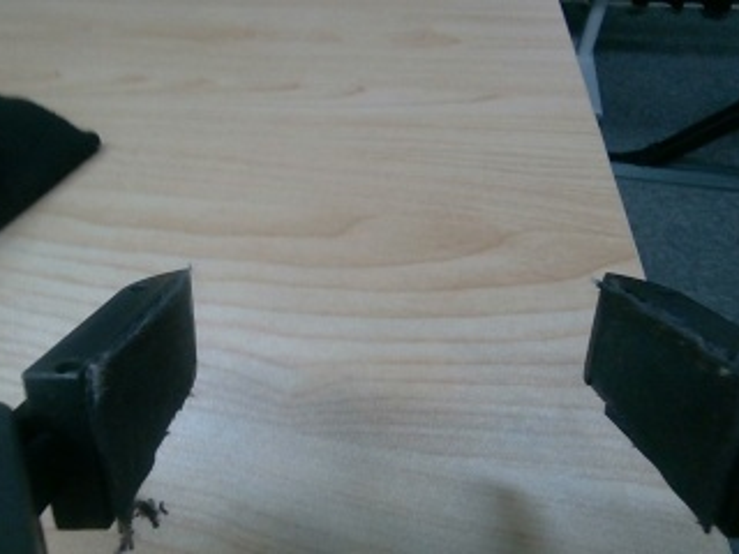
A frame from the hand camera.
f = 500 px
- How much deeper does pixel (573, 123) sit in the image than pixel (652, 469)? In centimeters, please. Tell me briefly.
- Approximately 10.5 cm.
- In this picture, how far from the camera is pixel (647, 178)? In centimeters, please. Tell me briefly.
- Roughly 118.7 cm.
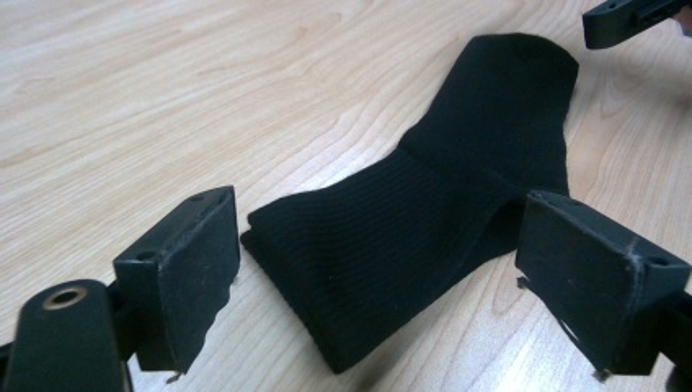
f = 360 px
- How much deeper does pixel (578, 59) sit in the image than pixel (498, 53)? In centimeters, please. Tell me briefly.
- Approximately 4.3 cm.
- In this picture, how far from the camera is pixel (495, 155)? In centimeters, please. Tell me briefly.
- Roughly 19.8 cm.
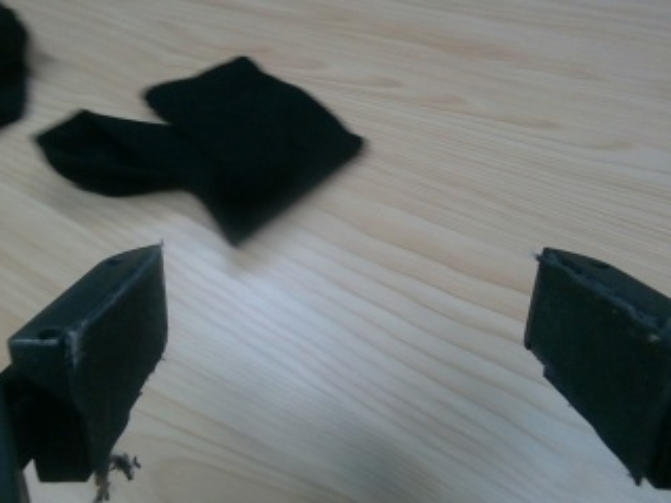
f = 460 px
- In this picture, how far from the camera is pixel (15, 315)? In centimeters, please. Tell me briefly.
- Roughly 16.0 cm.
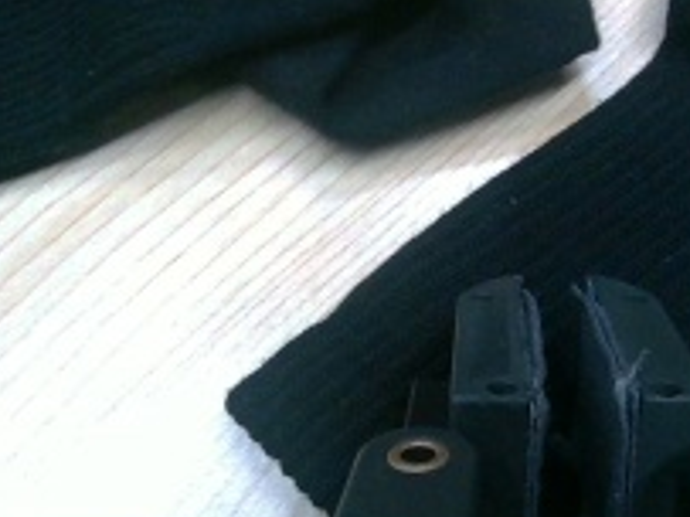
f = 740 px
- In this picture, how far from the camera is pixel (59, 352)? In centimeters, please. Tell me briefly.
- Roughly 13.2 cm.
